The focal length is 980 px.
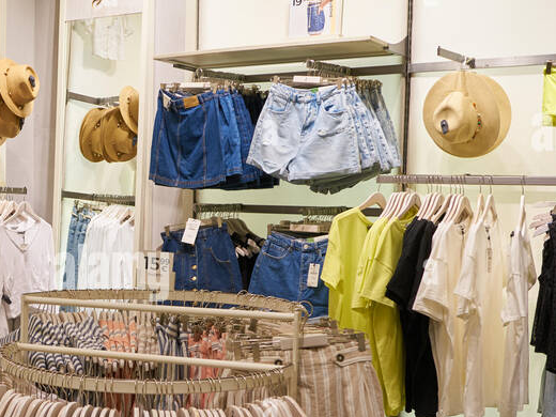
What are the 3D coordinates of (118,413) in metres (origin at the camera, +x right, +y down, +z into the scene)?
(-0.40, 0.52, 2.45)

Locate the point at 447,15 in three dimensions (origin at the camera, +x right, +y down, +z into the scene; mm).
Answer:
(732, -846, 4716)

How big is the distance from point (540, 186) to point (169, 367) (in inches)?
81.6

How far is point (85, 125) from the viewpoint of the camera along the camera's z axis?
215 inches

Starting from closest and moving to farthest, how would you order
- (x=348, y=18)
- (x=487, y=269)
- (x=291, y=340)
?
(x=291, y=340), (x=487, y=269), (x=348, y=18)

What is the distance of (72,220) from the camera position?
550cm

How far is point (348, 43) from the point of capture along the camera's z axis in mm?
4472

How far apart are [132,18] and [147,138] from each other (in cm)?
70

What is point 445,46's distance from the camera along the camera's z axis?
4.71 metres

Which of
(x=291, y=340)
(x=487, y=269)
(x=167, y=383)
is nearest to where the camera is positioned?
(x=167, y=383)

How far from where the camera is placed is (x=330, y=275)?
14.3 ft

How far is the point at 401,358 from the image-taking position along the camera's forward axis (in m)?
4.33

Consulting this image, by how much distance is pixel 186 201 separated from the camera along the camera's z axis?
5.31 metres

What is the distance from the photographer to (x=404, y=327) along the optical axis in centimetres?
430

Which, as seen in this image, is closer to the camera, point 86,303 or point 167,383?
point 167,383

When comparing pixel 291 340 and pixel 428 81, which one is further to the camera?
pixel 428 81

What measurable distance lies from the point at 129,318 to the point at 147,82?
2178 mm

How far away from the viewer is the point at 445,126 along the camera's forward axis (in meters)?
4.29

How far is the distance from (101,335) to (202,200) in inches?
80.6

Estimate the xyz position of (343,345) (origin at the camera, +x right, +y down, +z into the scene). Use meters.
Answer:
(0.21, 0.45, 3.26)

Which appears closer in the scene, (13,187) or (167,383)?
(167,383)

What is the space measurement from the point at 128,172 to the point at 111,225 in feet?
1.20

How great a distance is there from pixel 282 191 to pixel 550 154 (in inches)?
50.3
